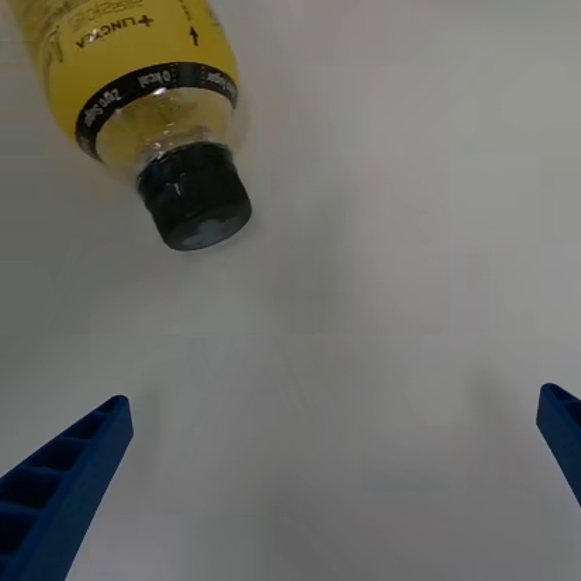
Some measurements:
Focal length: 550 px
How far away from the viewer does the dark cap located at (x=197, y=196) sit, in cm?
Approximately 16.2cm.

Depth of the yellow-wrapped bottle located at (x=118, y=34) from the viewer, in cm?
That's 15.7cm.

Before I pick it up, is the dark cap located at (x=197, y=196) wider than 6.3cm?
no

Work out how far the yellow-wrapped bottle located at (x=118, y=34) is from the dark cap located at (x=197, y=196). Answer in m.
It's about 0.051m.

